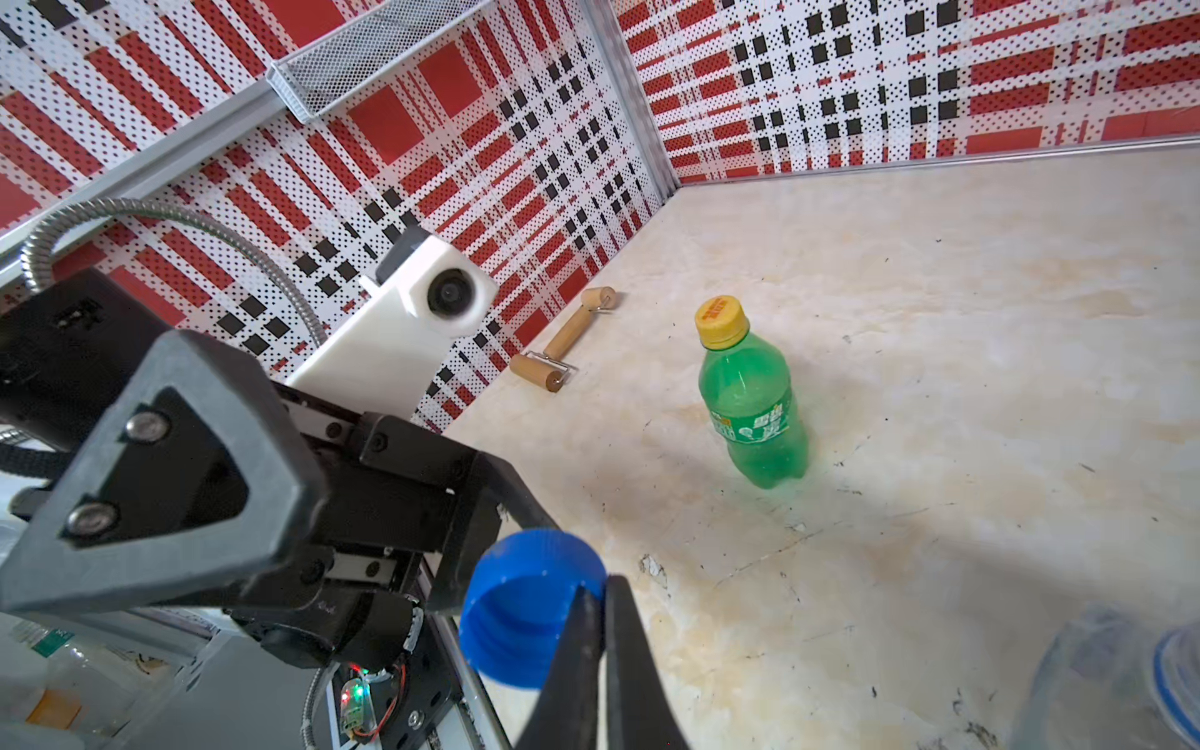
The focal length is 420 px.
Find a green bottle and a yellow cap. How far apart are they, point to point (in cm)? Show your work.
Green bottle: at (744, 370), depth ≈ 27.7 cm
Yellow cap: at (722, 324), depth ≈ 26.1 cm
Offset across the image ≈ 3.3 cm
Depth offset = 27.7 − 26.1 = 1.6 cm
Distance = √(offset across the image² + depth offset²) = √(3.3² + 1.6²) = 3.7 cm
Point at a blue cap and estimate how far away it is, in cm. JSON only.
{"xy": [531, 574], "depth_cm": 8.8}
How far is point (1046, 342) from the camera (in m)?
0.319
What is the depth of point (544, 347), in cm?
66.4
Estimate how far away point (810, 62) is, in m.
0.573
